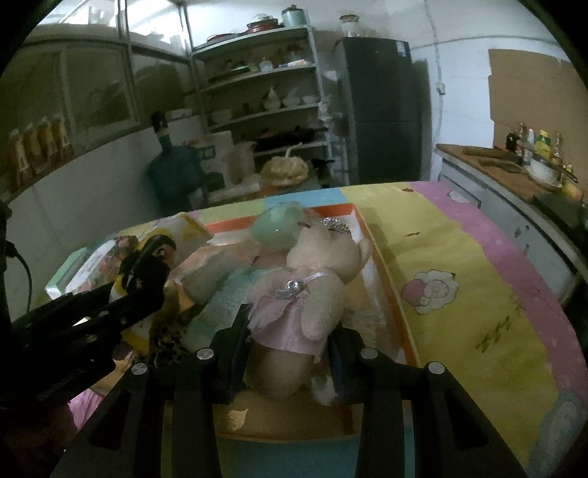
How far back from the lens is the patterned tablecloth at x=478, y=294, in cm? 14.7 cm
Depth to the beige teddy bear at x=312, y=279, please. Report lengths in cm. 10.9 cm
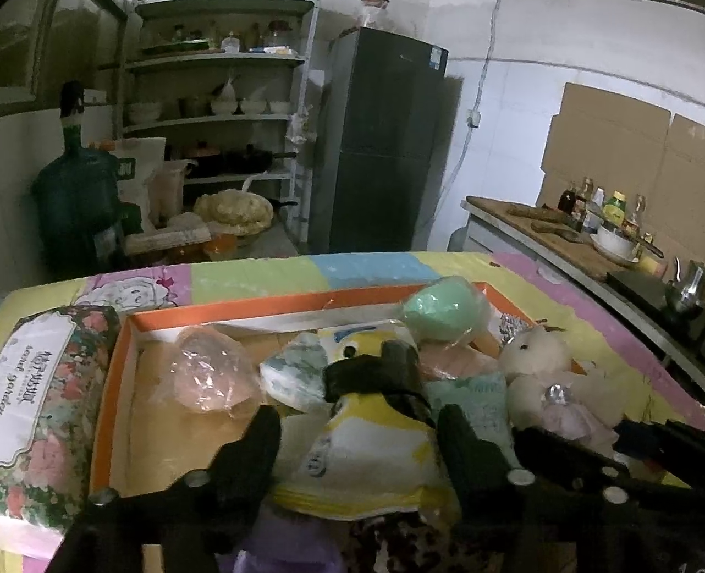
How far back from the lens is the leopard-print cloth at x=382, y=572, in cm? 8.7 cm
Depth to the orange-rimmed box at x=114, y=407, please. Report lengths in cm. 13.4 cm
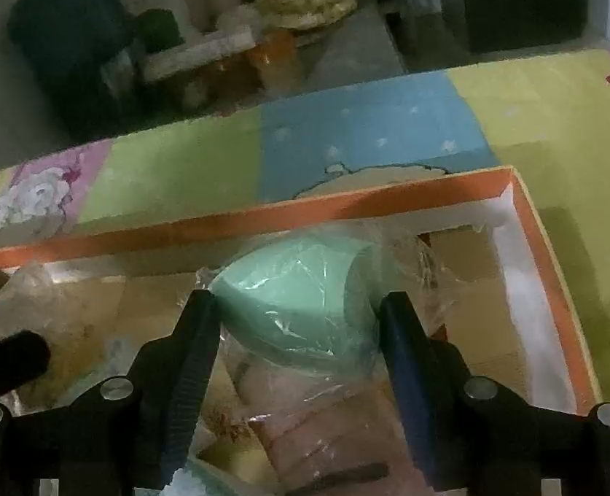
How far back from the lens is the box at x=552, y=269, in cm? 13.0 cm
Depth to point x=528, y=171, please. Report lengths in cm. 19.7 cm
